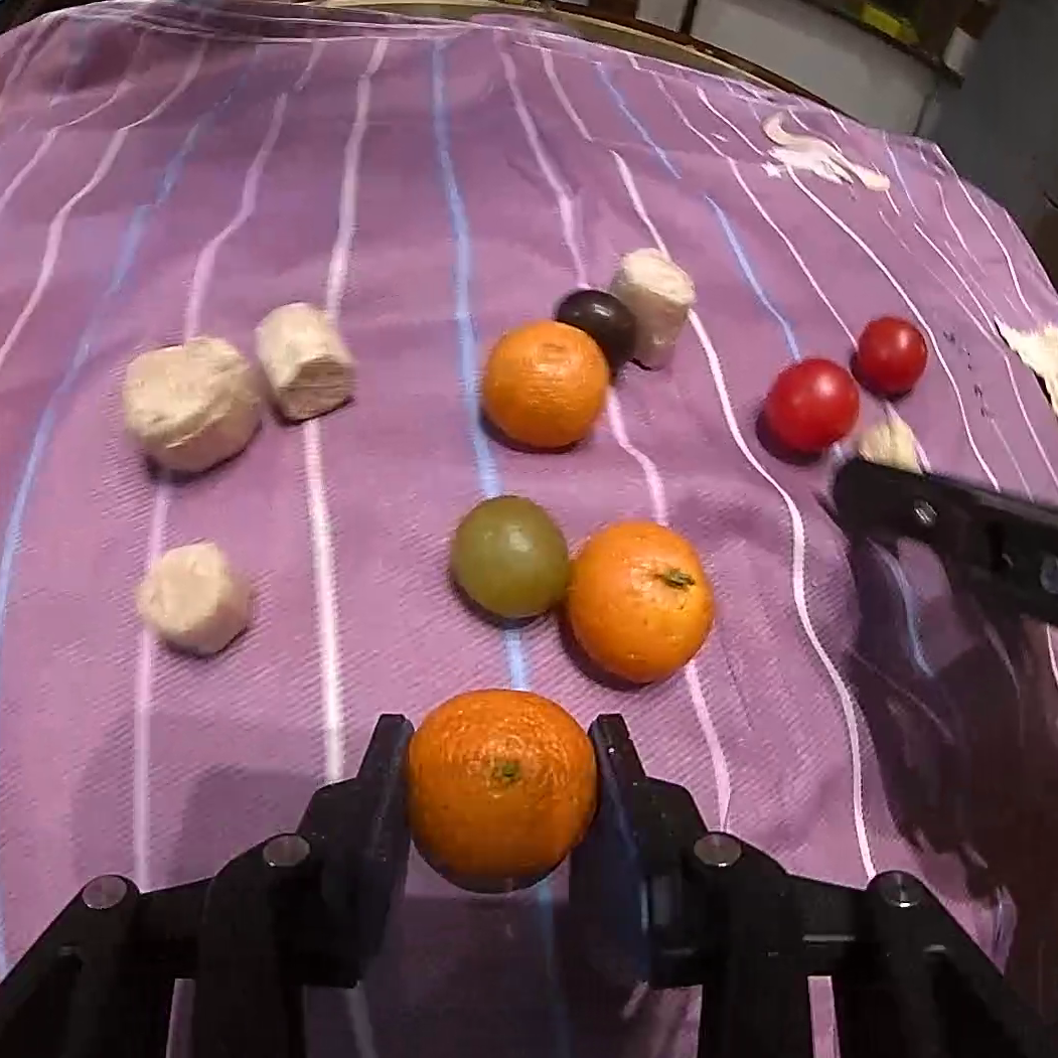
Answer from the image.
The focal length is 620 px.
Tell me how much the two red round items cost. I can't tell their price from a photo.
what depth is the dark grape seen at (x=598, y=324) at 16.8 centimetres
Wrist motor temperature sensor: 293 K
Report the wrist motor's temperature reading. 293 K
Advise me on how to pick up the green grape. Close the jaws slowly and grip it lightly so that it doesn't get squashed or roll away.
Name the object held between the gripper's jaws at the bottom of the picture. A small orange citrus fruit
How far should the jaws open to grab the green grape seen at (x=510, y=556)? 2.7 centimetres
